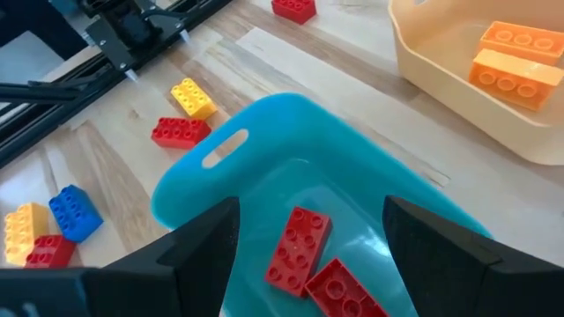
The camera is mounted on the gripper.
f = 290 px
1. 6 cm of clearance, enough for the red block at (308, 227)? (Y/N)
Y
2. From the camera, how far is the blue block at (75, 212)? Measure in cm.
The depth is 30.0 cm.
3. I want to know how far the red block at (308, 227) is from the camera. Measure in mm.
It's 228 mm away.
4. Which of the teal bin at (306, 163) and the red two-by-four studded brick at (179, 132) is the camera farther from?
I'd go with the red two-by-four studded brick.
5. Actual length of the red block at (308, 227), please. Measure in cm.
around 6.2 cm
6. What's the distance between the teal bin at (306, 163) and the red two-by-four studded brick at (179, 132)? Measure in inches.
Around 6.2 in.
